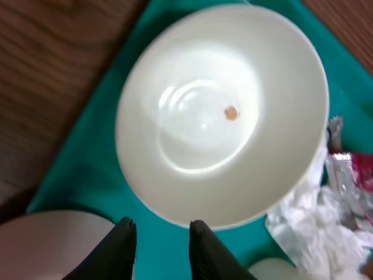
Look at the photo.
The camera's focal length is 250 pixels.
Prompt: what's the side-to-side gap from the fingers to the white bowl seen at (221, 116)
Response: right by 0.039 m

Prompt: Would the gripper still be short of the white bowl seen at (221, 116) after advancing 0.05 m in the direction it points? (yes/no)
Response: yes

